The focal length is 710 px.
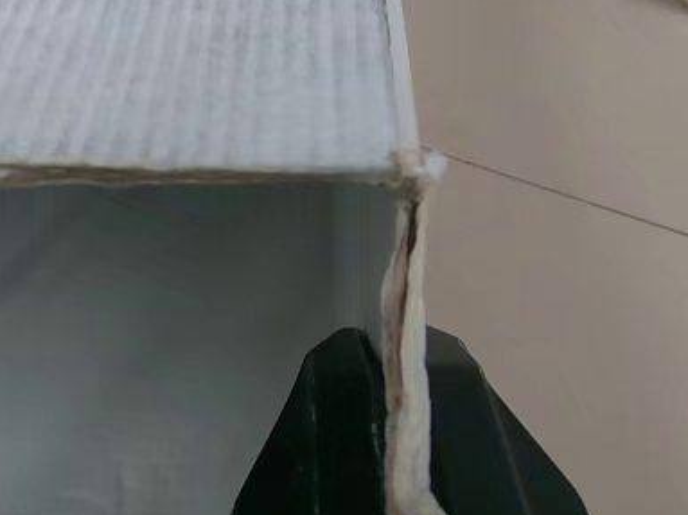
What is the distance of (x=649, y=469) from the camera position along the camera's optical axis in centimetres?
13.6

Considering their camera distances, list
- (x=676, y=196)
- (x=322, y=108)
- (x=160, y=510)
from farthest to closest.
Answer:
(x=676, y=196) > (x=160, y=510) > (x=322, y=108)

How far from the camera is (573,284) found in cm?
16.6

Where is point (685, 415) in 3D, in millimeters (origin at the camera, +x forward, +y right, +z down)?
(145, 69, 32)

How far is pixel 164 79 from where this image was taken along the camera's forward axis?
7.1 cm

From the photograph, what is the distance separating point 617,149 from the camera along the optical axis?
0.199 meters

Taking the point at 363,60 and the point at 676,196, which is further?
the point at 676,196

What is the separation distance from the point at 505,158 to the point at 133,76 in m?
0.138

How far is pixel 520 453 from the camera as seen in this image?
6.8 centimetres

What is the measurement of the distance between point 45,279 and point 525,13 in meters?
0.180

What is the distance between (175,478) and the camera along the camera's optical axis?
4.84 inches

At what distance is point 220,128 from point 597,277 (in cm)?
12.5

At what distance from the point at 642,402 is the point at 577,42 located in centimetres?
13.4

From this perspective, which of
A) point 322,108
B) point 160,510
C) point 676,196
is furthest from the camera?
point 676,196

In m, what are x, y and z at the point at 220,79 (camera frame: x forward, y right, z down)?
(0.071, -0.013, -0.018)

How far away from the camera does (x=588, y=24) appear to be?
242mm

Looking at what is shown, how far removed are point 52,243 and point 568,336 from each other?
11.3 centimetres

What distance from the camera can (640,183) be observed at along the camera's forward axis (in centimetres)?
19.1

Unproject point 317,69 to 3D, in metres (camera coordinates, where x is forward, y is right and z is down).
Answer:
(0.072, -0.003, -0.019)

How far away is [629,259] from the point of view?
0.566ft

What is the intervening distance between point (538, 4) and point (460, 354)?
0.207 m

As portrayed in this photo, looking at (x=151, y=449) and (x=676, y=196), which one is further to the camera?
(x=676, y=196)

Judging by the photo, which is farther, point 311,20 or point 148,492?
point 148,492
